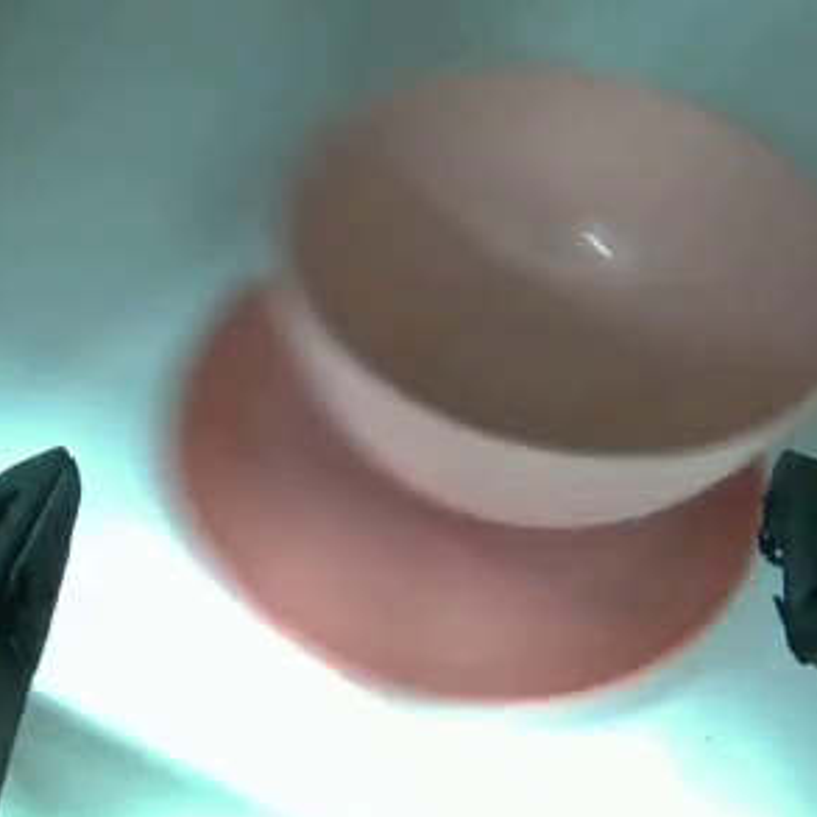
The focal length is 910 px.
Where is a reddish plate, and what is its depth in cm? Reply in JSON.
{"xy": [455, 609], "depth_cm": 23.1}
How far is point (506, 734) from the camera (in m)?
0.230
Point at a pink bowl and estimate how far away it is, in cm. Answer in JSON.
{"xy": [567, 294], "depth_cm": 27.6}
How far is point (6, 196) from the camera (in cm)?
31.8
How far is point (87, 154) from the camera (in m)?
0.328
